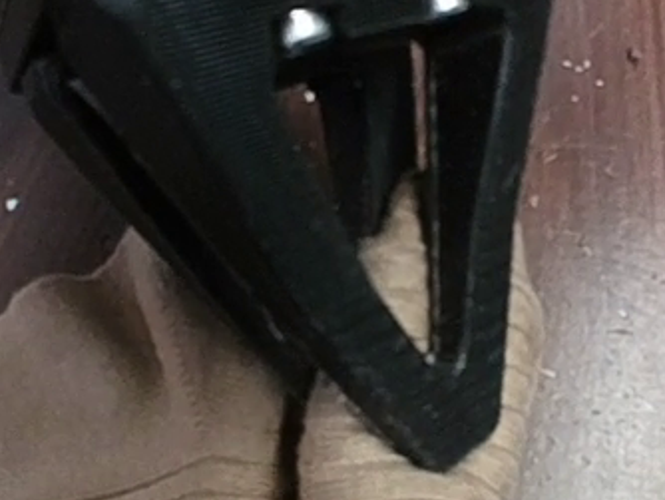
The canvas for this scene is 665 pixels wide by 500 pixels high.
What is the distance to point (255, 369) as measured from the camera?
114mm

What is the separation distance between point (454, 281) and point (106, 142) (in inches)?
2.03

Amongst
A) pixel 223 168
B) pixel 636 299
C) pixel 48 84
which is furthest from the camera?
pixel 636 299

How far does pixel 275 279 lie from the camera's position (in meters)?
0.070

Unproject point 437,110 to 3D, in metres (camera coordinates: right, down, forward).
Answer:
(0.014, -0.019, 0.089)

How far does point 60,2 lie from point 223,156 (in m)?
0.022

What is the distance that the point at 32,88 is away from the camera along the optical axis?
0.287ft

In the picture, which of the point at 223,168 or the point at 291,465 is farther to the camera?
the point at 291,465

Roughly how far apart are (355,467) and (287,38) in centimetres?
5.8

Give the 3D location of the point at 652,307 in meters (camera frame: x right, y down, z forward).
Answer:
(0.067, 0.013, 0.129)

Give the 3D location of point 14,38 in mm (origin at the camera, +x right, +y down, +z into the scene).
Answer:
(-44, -28, 82)

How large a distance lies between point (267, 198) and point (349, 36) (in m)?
0.018

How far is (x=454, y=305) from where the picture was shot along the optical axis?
0.090m

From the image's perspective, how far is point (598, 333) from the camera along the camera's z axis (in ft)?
0.418

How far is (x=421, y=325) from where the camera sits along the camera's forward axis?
94 millimetres

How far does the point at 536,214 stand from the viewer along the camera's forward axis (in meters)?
0.141

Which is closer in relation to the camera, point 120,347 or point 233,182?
point 233,182

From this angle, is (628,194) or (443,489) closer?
(443,489)

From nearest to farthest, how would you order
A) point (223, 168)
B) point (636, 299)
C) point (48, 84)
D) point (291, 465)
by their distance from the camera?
point (223, 168) → point (48, 84) → point (291, 465) → point (636, 299)

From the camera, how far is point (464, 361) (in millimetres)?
89

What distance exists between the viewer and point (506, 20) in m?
0.079

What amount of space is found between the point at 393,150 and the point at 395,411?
1.70 inches

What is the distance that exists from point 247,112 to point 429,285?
0.146ft
